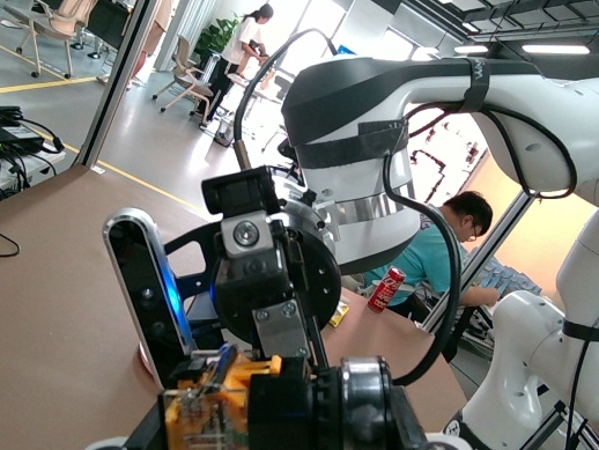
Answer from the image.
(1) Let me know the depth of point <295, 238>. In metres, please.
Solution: 0.285 metres.
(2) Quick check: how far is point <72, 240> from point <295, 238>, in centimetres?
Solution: 81.7 centimetres.
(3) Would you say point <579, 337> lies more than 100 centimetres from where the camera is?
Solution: No.
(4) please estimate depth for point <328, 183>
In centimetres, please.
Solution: 41.7 centimetres.
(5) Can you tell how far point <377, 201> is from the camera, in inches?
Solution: 16.5 inches.
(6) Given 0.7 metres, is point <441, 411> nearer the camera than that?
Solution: No.
